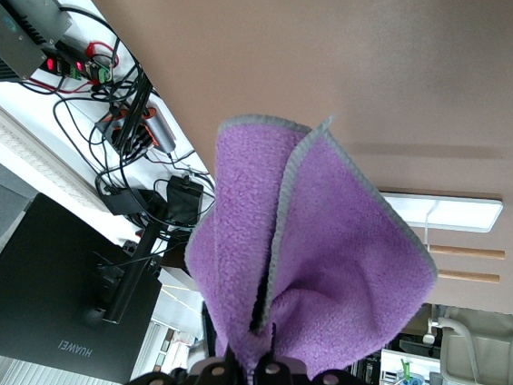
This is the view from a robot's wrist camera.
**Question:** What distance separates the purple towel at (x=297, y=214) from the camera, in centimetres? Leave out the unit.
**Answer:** 15.5

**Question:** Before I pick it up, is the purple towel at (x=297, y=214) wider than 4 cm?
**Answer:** Yes

